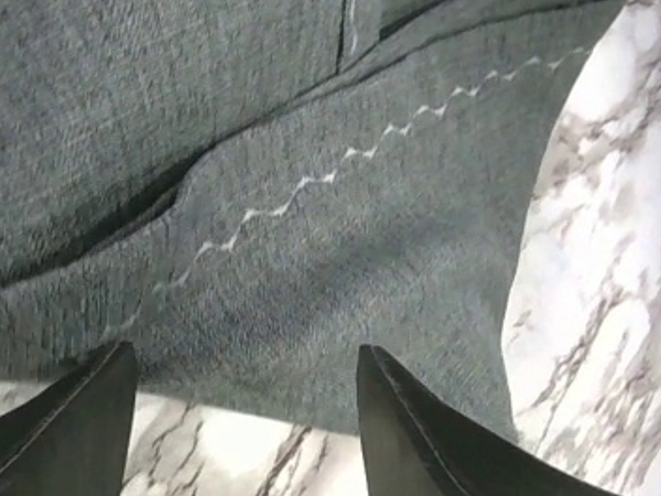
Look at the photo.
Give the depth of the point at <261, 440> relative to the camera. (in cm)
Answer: about 23.0 cm
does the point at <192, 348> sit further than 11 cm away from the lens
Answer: yes
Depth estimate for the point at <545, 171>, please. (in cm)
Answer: about 34.1 cm
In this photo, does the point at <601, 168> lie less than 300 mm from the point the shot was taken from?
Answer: no
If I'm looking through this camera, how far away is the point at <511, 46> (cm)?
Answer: about 28.0 cm
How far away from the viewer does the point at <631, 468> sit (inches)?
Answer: about 18.9 in
